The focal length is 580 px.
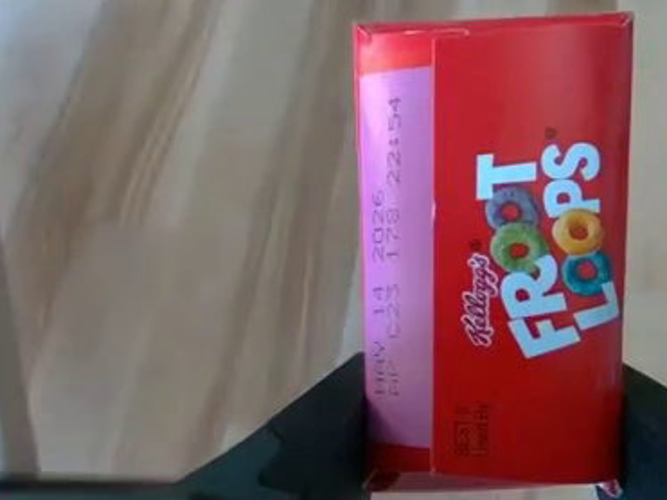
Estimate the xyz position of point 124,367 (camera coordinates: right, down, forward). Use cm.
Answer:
(-8.9, 5.2, 27.0)

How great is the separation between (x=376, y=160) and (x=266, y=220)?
21.3cm

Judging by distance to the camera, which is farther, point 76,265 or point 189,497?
point 76,265

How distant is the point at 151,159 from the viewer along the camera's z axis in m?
0.31

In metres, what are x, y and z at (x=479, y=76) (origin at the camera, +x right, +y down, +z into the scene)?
(0.020, -0.023, 0.077)

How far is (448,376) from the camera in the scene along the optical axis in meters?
0.08

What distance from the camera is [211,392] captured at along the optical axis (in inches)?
10.34

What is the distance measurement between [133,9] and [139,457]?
23.8cm

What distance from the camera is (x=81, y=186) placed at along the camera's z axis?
0.31 meters

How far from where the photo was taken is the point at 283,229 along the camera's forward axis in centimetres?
29.0

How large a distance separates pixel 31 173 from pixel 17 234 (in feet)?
0.11

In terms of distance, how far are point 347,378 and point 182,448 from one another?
187mm

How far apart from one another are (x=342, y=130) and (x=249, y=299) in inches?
3.95

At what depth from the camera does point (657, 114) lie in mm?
301

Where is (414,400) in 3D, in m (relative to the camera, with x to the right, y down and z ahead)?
(0.012, 0.021, 0.082)

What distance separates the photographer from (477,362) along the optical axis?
0.258ft

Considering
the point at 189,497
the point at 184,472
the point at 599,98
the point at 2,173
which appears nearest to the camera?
the point at 189,497

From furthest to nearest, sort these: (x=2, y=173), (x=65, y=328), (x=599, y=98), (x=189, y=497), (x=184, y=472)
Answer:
(x=2, y=173) > (x=65, y=328) > (x=184, y=472) > (x=599, y=98) > (x=189, y=497)

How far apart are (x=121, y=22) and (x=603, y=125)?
0.33 meters

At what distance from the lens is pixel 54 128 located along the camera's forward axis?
0.32m

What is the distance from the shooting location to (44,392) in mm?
269

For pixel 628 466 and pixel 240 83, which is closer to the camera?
pixel 628 466

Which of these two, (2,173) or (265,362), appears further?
(2,173)
